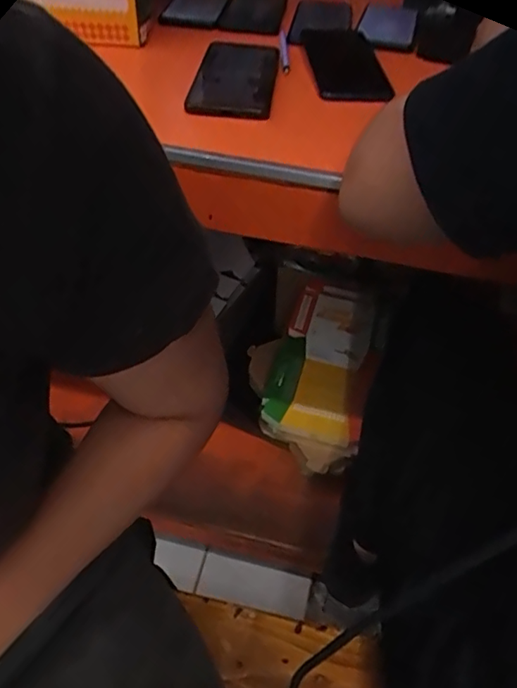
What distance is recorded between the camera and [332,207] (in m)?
0.436

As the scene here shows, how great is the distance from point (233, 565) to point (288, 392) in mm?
374

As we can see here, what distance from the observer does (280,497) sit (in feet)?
3.062

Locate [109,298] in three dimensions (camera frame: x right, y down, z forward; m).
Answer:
(-0.071, -0.022, 0.262)

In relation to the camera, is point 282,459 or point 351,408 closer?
point 351,408

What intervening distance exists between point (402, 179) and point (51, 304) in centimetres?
19.0

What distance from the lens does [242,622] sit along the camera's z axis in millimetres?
538

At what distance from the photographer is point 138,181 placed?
0.797 ft

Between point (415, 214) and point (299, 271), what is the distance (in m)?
0.713

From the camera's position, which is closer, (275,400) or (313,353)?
(275,400)

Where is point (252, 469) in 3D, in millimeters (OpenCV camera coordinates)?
(-11, 221, 968)

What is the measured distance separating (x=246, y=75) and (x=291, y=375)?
467mm

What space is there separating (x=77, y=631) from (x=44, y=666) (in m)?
0.028

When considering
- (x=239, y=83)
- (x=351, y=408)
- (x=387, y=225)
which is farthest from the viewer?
(x=351, y=408)

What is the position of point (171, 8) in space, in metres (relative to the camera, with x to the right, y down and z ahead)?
(-0.114, -0.438, 0.721)

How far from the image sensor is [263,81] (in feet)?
1.791

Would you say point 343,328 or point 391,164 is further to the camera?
point 343,328

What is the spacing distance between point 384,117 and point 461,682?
1.176 feet

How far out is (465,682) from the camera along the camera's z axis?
0.350 m

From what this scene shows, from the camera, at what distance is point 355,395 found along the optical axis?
82.7 centimetres

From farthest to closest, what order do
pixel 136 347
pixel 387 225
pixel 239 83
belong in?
pixel 239 83 > pixel 387 225 > pixel 136 347

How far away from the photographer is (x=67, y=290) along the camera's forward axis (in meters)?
0.262

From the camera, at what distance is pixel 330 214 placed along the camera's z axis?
0.442m
